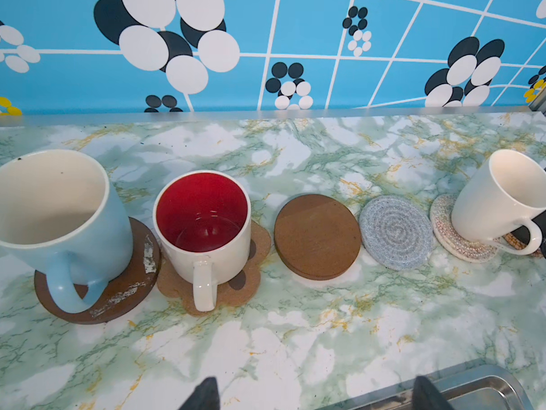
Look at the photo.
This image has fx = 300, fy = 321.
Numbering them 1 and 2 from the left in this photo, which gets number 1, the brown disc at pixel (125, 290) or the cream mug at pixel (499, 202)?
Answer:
the brown disc
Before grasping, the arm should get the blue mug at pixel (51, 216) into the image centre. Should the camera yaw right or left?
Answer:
left
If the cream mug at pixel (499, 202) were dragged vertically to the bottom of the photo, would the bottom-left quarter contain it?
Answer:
no
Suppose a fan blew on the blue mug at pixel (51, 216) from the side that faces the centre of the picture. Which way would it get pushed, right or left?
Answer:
left
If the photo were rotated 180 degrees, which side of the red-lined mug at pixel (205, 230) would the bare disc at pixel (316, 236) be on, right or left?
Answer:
left
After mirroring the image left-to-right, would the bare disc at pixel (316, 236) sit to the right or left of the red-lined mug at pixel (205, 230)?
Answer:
left
